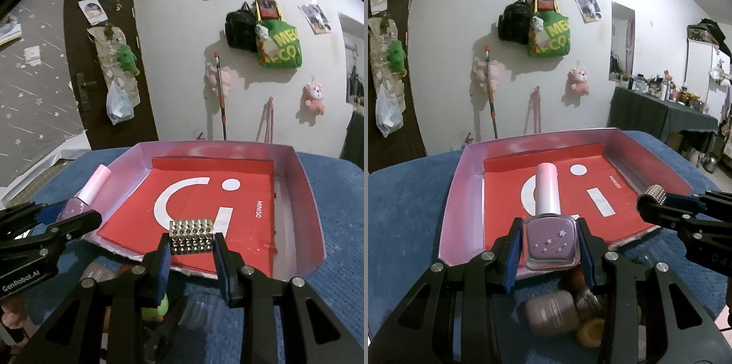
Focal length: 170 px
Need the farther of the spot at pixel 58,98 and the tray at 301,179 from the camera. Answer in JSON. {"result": "spot at pixel 58,98"}
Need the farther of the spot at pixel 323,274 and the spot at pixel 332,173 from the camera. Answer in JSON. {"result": "spot at pixel 332,173"}
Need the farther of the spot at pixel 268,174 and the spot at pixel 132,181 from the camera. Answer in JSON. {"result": "spot at pixel 132,181"}
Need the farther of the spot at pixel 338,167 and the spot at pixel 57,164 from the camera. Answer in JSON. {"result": "spot at pixel 57,164"}
